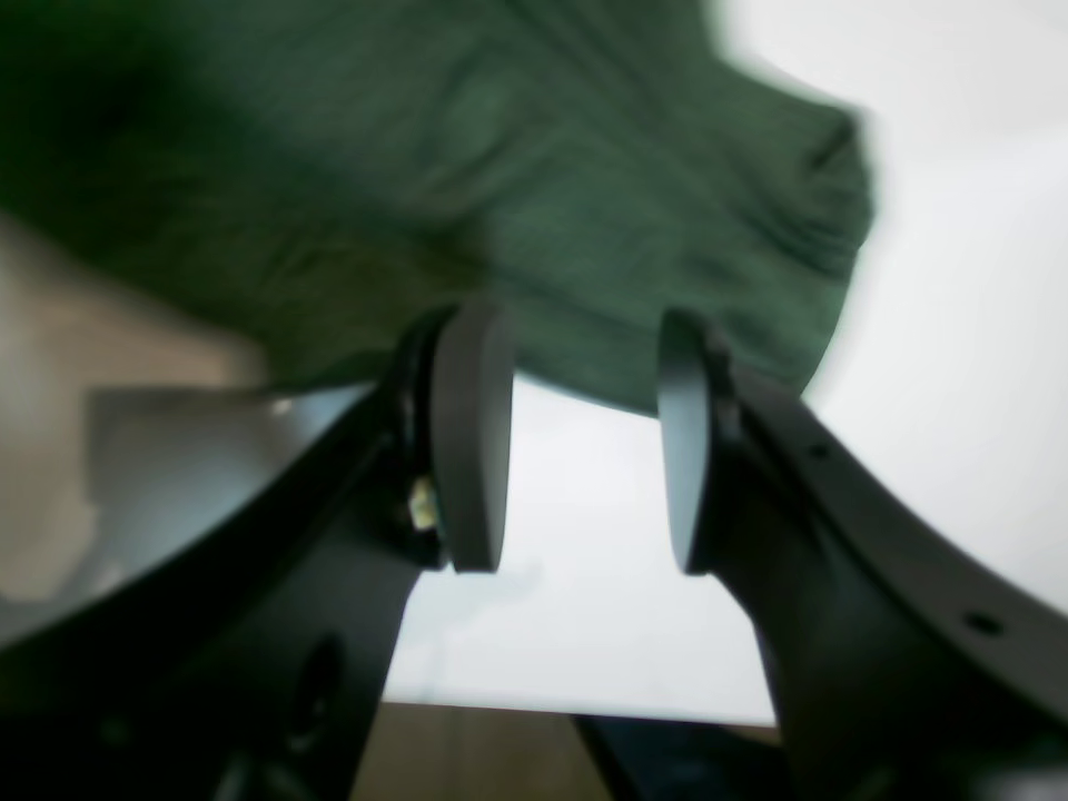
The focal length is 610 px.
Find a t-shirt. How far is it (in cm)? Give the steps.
Location: (533, 168)
Edges: (1, 207), (873, 207)
Span in pixels = 873 - 1 = 872 px
Real span ≈ 29.2 cm
Distance = focal length * real span / span in pixels = 610 * 29.2 / 872 = 20.4 cm
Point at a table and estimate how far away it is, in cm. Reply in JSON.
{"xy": [976, 388], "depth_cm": 30.8}
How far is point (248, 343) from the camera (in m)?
0.19
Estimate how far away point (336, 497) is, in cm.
7.1
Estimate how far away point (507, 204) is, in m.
0.20
